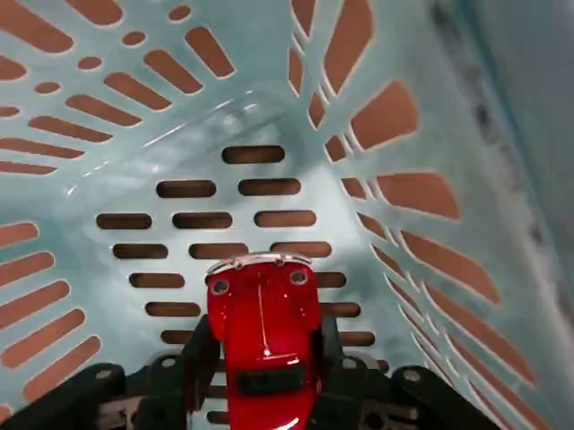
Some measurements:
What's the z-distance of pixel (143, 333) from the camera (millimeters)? 230 mm
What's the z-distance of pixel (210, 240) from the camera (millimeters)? 217 mm
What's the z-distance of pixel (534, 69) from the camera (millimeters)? 62 mm
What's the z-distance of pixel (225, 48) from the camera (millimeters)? 156 mm
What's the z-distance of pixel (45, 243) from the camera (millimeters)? 205 mm
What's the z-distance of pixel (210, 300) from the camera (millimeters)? 132 mm
